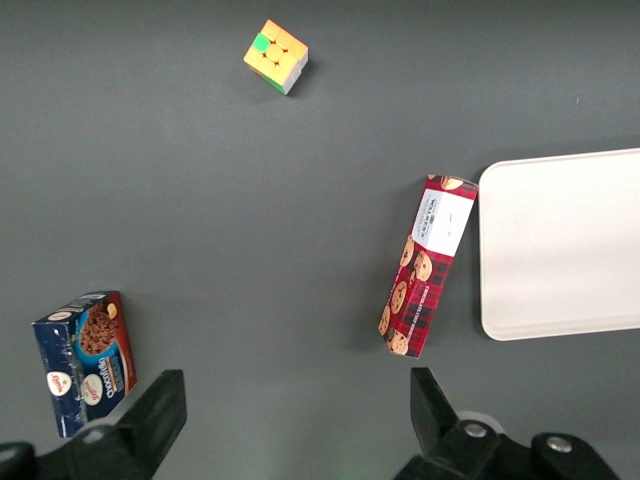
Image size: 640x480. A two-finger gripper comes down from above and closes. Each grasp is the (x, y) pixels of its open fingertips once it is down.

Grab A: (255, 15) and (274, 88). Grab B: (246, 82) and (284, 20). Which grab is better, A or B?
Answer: B

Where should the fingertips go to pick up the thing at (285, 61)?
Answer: [[251, 42], [304, 78]]

